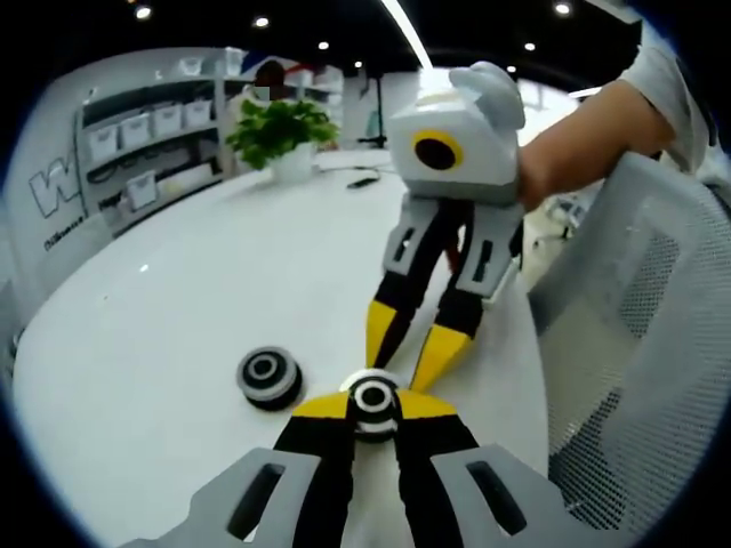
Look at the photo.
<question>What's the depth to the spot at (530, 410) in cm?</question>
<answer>11.7</answer>
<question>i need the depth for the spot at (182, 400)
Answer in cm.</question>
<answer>12.6</answer>
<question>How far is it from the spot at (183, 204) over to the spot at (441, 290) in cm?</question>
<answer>101.7</answer>
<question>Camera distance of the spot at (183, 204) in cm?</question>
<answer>73.4</answer>
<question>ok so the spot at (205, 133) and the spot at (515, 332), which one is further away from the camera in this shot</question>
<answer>spot at (205, 133)</answer>
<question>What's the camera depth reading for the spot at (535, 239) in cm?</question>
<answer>200.0</answer>
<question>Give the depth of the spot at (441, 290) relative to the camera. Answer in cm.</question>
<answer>22.8</answer>
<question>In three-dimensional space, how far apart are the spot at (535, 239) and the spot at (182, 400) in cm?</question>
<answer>264.7</answer>
